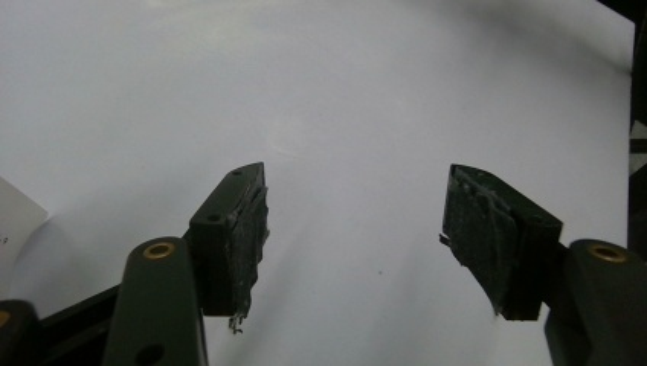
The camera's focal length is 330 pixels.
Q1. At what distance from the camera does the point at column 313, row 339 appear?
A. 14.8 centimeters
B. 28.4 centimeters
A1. A

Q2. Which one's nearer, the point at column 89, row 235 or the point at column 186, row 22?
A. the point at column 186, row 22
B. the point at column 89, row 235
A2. B

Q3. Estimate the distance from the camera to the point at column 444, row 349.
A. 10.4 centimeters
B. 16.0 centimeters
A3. B

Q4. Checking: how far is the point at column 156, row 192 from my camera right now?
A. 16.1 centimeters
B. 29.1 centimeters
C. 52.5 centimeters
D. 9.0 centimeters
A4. A

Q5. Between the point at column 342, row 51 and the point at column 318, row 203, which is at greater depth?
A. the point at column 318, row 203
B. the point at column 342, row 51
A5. B

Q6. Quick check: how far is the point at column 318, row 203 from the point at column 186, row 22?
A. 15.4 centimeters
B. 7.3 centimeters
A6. A

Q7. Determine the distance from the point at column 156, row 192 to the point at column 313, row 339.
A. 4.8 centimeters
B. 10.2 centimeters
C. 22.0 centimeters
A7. B

